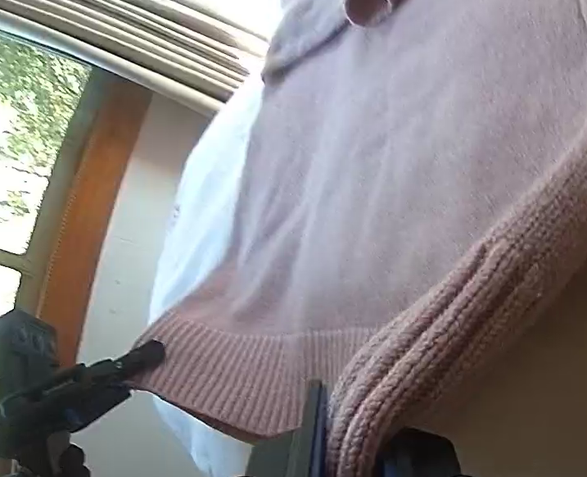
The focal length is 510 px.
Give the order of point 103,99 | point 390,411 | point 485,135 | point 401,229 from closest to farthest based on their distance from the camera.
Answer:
1. point 390,411
2. point 485,135
3. point 401,229
4. point 103,99

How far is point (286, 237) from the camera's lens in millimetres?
389

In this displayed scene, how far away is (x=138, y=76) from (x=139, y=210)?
39.2 centimetres

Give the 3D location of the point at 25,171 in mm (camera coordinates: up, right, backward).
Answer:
(211, -831, -1384)

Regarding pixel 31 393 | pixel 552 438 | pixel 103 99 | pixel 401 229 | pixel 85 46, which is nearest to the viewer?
pixel 552 438

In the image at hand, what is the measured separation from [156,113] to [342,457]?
1534mm

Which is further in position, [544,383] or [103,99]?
[103,99]

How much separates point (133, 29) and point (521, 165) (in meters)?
1.438

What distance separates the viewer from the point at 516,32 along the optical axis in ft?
0.632

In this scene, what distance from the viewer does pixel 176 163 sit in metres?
1.512

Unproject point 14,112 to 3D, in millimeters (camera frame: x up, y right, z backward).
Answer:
(400, -889, -1375)

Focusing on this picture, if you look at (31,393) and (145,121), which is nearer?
(31,393)

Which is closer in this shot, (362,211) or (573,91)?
(573,91)

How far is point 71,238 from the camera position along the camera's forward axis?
1358mm

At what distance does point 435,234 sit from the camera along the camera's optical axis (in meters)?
0.210

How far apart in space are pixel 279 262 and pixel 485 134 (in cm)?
21.9

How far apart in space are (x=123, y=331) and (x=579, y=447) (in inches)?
54.90

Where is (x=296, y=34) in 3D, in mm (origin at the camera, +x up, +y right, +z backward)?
(224, 0, -522)

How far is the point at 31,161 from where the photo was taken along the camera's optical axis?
54.93 inches

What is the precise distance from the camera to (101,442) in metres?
1.340

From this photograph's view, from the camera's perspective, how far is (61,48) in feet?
4.113

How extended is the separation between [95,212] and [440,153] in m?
1.344

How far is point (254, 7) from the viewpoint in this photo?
65.32 inches
